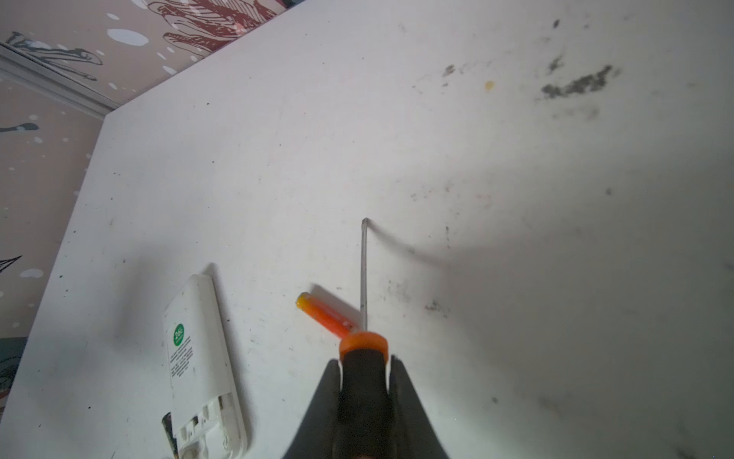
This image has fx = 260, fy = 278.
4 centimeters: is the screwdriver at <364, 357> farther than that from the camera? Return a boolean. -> true
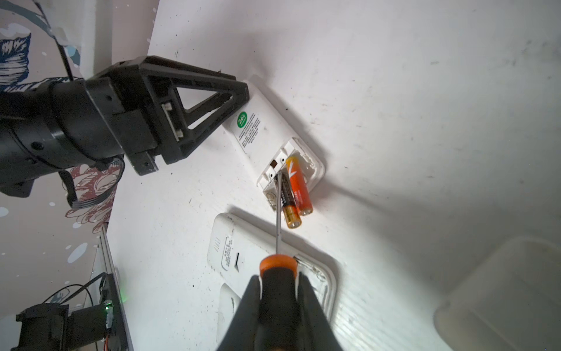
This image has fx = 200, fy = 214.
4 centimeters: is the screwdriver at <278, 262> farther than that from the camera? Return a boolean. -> true
